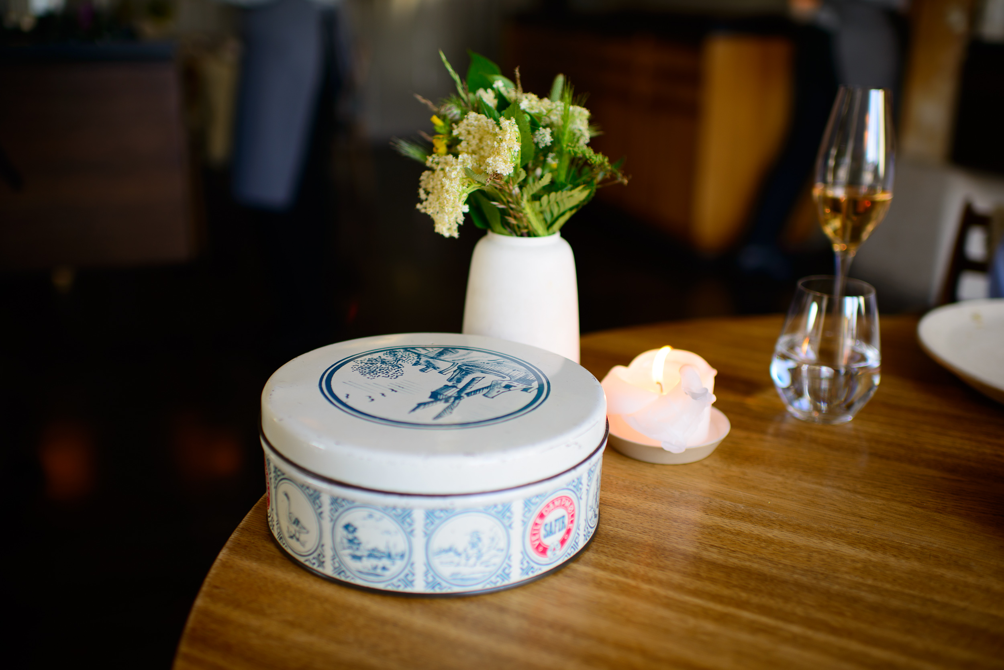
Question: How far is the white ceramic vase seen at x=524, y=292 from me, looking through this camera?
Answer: 82.7 cm

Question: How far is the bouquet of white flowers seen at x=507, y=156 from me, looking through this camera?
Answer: 75.9 cm

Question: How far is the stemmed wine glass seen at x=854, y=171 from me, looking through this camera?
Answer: 92.6 cm

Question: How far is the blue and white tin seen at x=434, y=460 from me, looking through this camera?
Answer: 64.7 cm

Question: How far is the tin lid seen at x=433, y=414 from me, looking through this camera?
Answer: 69.1 cm

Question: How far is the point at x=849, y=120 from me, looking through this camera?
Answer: 90.9 cm

